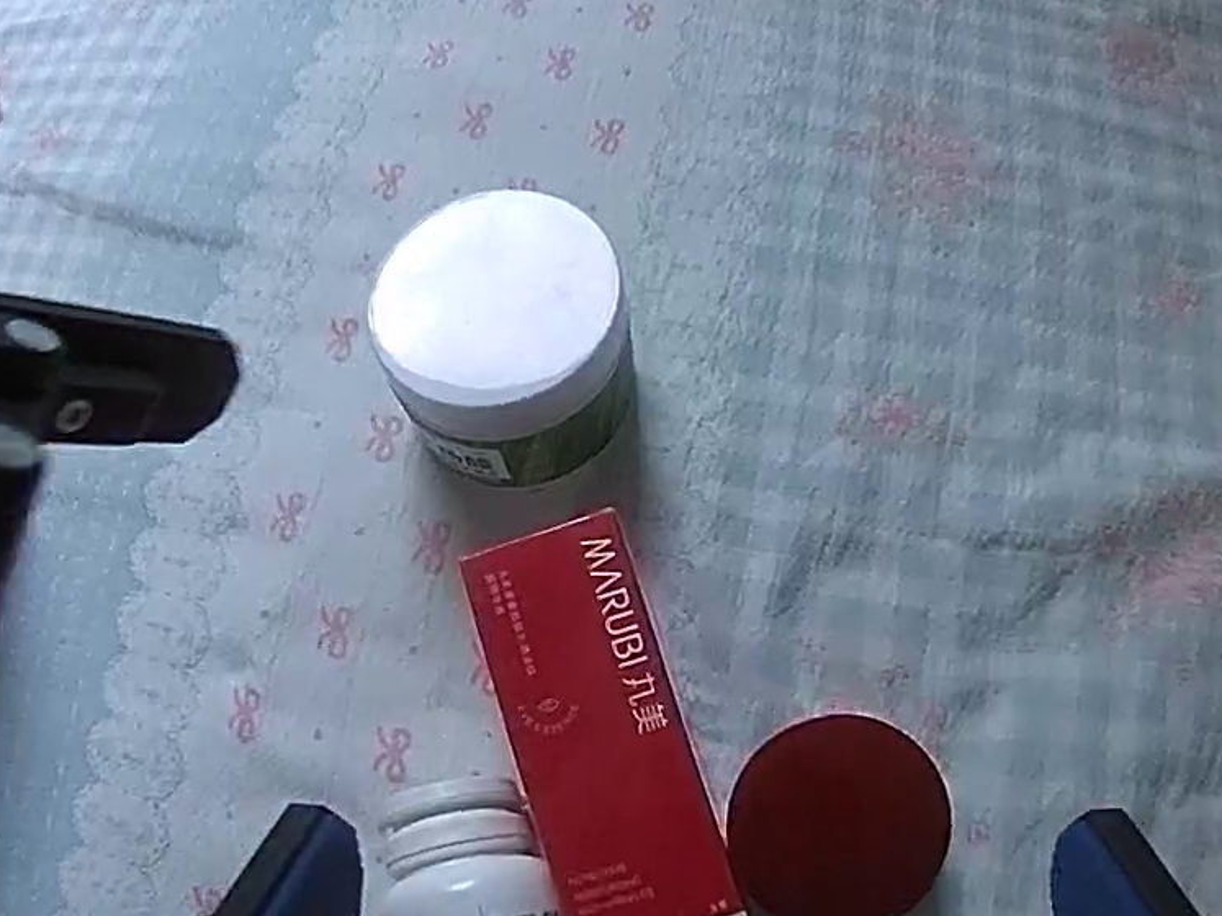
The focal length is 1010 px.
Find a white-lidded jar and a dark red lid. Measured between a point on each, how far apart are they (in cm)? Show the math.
White-lidded jar: pixel (501, 339), depth ≈ 24.4 cm
Dark red lid: pixel (838, 830), depth ≈ 22.3 cm
Gap across the image ≈ 14.3 cm
Depth gap = 24.4 − 22.3 = 2.1 cm
Straight-line distance = √(gap across the image² + depth gap²) = √(14.3² + 2.1²) = 14.5 cm
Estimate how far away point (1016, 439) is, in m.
0.285
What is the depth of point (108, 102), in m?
0.335
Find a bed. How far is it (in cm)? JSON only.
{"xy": [1024, 90], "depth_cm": 32.7}
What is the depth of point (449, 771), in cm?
26.7
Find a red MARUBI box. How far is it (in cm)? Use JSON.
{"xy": [607, 736], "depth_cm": 23.0}
